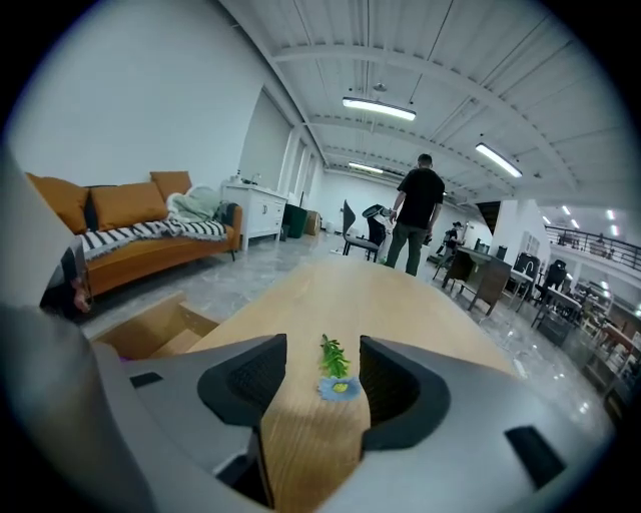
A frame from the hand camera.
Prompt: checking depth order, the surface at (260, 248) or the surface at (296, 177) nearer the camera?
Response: the surface at (260, 248)

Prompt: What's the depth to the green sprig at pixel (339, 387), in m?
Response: approximately 0.12 m

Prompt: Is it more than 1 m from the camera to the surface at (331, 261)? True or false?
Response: false

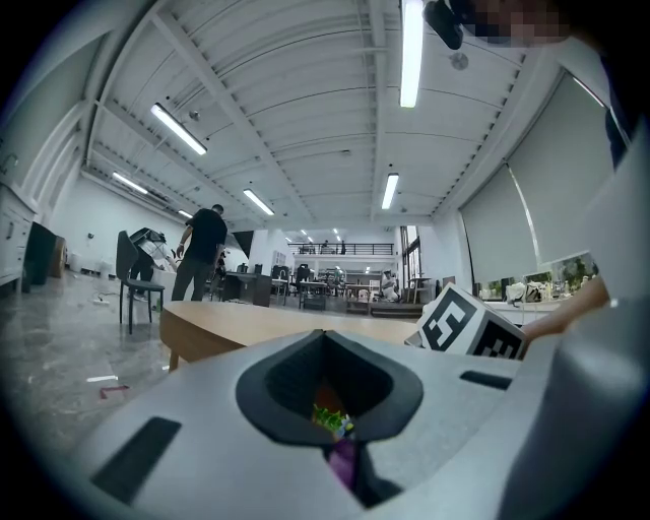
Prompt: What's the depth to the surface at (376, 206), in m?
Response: approximately 3.79 m

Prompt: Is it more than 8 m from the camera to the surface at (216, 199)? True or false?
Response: false

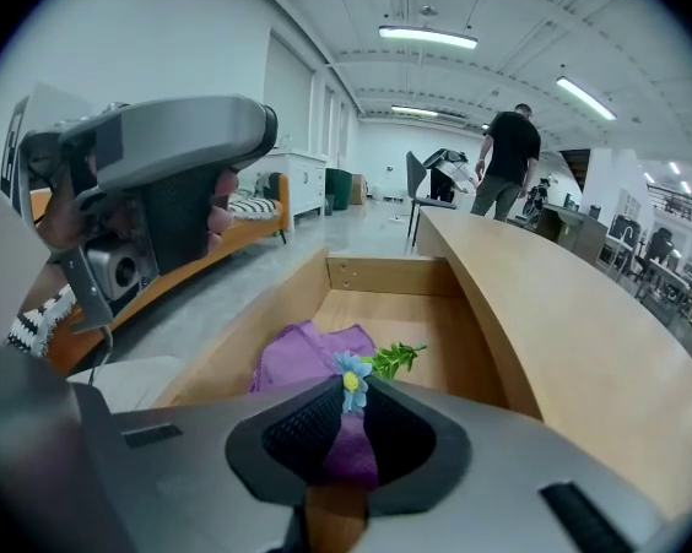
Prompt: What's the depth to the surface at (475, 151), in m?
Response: approximately 4.24 m

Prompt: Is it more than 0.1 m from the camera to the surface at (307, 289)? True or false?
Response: true

